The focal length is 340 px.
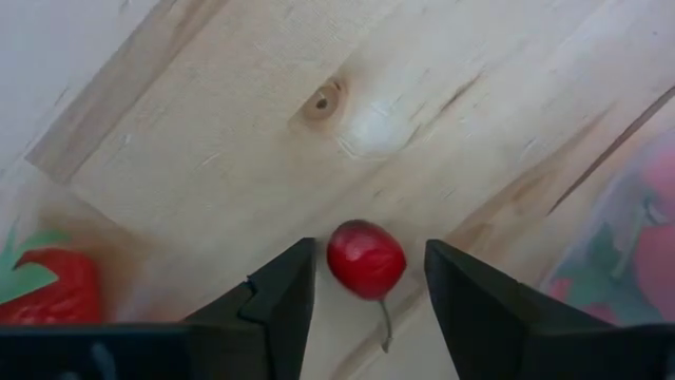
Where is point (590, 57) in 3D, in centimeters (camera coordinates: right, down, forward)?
(8.4, -4.6, 11.4)

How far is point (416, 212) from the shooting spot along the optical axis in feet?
0.389

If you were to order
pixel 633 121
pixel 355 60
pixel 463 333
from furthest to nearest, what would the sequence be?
pixel 633 121 → pixel 355 60 → pixel 463 333

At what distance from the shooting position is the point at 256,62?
0.319 feet

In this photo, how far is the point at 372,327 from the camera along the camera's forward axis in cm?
12.8

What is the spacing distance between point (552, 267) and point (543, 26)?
0.285 ft

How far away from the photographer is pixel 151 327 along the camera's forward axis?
3.5 cm

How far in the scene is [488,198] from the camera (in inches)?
4.80

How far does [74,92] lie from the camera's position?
0.091 m

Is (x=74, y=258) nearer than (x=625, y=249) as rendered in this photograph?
Yes

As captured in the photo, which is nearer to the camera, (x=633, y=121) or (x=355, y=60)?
(x=355, y=60)

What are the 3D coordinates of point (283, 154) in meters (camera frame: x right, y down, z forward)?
(-0.018, -0.012, 0.105)

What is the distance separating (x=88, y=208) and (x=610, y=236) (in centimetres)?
18.1

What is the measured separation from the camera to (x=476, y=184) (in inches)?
4.71

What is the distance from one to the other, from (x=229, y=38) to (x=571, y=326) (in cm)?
10.3

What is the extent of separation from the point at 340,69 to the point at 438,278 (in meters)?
0.067

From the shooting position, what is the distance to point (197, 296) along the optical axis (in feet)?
0.371
